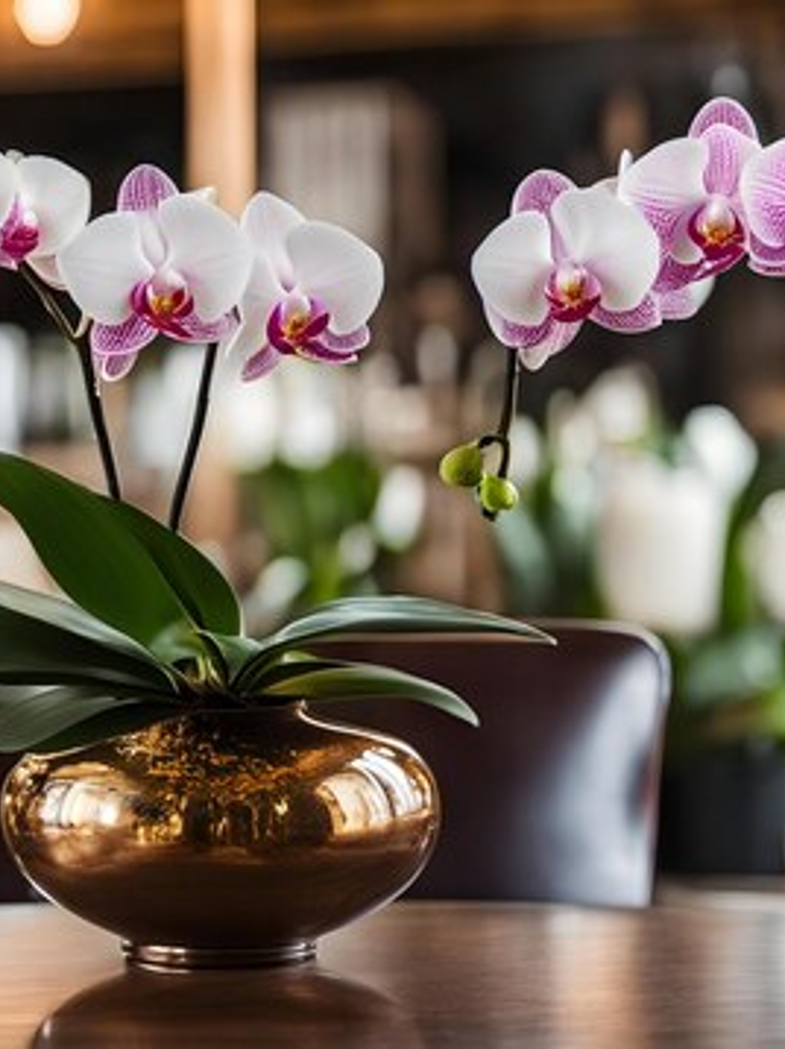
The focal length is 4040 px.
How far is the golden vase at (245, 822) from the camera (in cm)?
188.6
